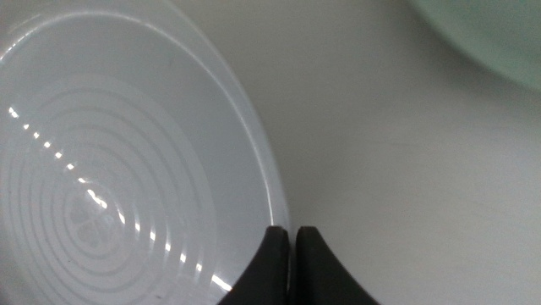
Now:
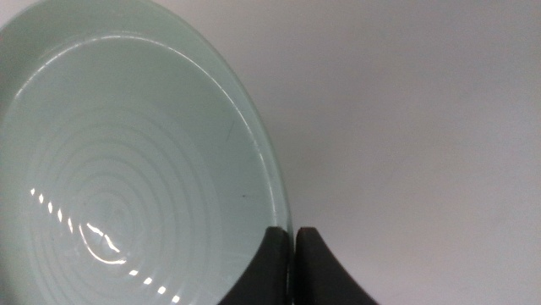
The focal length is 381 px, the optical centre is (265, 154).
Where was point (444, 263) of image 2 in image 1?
[524, 212]
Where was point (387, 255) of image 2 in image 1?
[447, 198]
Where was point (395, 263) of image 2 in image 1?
[456, 210]
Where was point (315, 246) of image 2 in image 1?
on the gripper
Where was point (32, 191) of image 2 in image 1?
out of view
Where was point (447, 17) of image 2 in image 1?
out of view
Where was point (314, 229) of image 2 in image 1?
on the gripper
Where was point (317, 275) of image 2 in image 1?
on the gripper
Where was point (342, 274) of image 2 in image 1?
on the gripper
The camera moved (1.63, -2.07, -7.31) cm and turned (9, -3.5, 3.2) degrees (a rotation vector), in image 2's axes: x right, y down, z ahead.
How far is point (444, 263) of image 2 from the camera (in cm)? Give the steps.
Match in image 1: (524, 212)
Lens distortion: small
Corrected for the turn = (524, 212) rotated by (-9, 3.5, -3.2) degrees = (575, 263)
Parallax in x = 575 - 444 = 131 px
Pixels from centre = 575 - 265 = 310 px
Depth = (focal length * move right - pixels from centre * move ahead) / parallax = (381 * 1.63 - 310 * (-7.31)) / 131 = (621.03 - (-2266.1)) / 131 = 2887.13 / 131 = 22.0 cm
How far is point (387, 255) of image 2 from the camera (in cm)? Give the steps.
Match in image 1: (447, 198)
Lens distortion: small
Corrected for the turn = (447, 198) rotated by (-9, 3.5, -3.2) degrees = (487, 251)
Parallax in x = 487 - 387 = 100 px
Pixels from centre = 487 - 265 = 222 px
Depth = (focal length * move right - pixels from centre * move ahead) / parallax = (381 * 1.63 - 222 * (-7.31)) / 100 = (621.03 - (-1622.82)) / 100 = 2243.85 / 100 = 22.4 cm
